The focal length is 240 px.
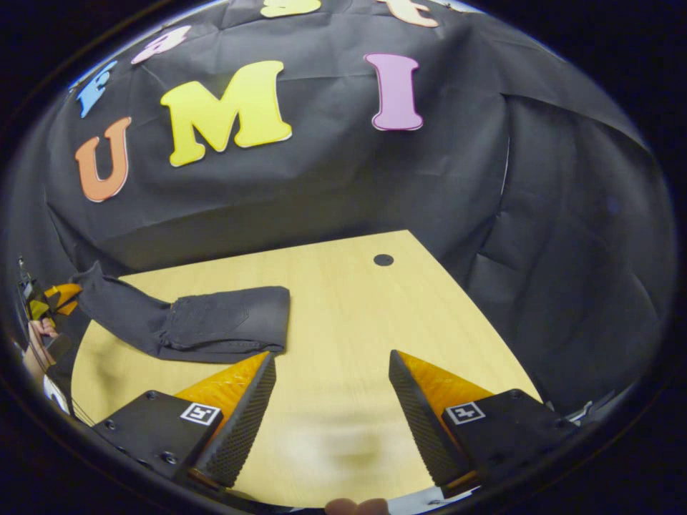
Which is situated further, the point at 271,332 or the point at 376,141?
the point at 376,141

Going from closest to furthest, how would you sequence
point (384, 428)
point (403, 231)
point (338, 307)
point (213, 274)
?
1. point (384, 428)
2. point (338, 307)
3. point (213, 274)
4. point (403, 231)

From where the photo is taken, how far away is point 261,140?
0.510m

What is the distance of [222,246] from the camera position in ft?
2.200

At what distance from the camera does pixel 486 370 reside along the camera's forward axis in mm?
315

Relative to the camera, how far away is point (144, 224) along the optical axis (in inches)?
21.54

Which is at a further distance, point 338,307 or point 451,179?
point 451,179

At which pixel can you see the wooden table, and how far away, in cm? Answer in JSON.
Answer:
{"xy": [346, 300], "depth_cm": 51.1}

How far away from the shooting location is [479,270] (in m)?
0.930

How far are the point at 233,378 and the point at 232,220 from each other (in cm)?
62.6

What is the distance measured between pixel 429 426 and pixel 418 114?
74.0cm

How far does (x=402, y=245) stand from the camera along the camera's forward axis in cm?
68.9

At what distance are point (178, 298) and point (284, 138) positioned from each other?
1.805ft

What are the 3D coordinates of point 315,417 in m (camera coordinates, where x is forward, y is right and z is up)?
(0.283, -0.042, -0.291)

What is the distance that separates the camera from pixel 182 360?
355mm

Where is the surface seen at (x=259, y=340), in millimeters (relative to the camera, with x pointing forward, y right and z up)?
(376, -153, -172)

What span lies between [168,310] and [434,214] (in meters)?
0.877

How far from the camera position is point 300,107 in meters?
0.474
